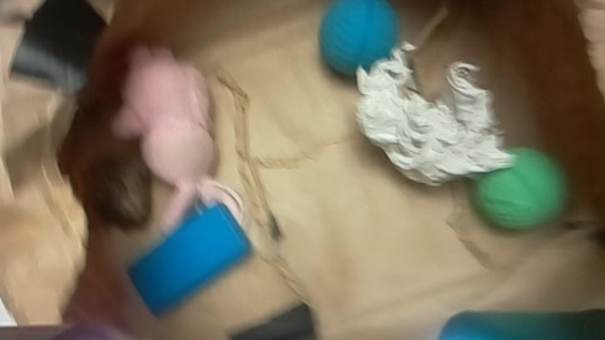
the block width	29 mm
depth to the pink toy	189 mm
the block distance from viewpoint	197 mm
